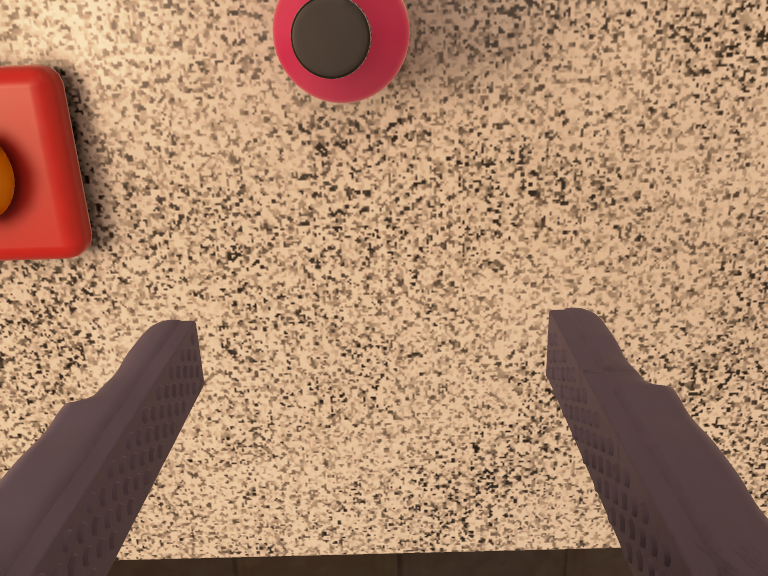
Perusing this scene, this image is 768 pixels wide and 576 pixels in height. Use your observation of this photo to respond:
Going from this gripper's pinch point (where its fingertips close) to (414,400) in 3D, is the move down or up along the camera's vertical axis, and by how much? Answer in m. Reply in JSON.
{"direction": "down", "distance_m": 0.055}

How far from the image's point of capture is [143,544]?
0.477 m

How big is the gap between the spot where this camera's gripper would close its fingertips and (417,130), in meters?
0.233

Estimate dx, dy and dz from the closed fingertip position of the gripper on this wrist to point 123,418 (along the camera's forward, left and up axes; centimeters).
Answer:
(-4.3, 4.3, -0.9)

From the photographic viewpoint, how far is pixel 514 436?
445mm

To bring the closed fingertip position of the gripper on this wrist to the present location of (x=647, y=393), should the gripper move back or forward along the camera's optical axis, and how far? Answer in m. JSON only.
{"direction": "back", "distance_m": 0.043}

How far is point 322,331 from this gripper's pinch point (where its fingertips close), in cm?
25.6

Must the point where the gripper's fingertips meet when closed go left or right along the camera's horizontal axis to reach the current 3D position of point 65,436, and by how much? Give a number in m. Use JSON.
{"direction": "left", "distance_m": 0.050}

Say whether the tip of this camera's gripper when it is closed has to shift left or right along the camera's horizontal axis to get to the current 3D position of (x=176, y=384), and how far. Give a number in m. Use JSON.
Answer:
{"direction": "left", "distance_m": 0.040}

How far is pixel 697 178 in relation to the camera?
0.387m

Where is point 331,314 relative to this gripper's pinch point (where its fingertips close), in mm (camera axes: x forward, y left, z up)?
(249, 28, -2)

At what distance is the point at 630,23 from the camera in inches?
14.13

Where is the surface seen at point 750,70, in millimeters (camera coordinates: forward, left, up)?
(367, -187, 111)

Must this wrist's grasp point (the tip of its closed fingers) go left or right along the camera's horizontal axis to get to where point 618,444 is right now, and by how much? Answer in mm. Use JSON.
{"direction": "right", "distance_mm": 40}

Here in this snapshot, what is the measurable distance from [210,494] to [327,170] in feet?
0.741

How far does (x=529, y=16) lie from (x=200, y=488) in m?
0.342

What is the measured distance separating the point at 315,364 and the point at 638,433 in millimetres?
326

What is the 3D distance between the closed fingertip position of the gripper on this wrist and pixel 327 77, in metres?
0.108

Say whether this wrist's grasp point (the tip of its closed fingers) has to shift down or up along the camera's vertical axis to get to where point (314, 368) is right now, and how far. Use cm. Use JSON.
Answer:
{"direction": "down", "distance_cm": 3.4}

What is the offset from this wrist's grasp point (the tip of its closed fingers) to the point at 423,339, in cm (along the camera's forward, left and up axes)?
(25.4, -2.6, -1.6)
